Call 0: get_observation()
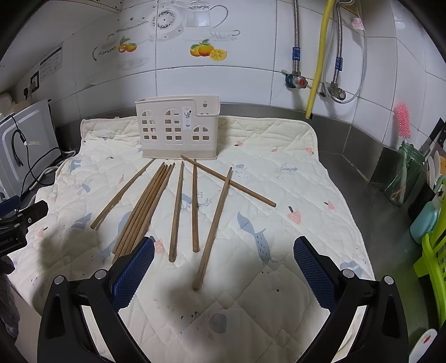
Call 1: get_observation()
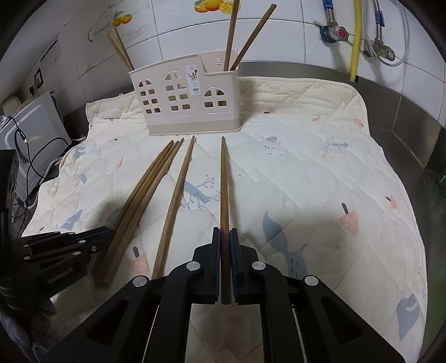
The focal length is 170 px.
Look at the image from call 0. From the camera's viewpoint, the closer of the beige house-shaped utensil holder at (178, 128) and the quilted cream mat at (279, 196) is the quilted cream mat.
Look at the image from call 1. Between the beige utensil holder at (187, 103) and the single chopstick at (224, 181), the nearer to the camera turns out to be the single chopstick.
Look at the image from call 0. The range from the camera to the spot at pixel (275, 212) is 26.8 cm.
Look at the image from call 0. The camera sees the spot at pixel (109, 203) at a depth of 26.3 cm.
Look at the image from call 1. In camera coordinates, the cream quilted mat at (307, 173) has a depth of 19.6 cm.
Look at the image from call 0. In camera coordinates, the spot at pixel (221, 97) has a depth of 43.7 cm.
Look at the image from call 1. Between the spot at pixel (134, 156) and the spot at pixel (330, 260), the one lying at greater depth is the spot at pixel (134, 156).
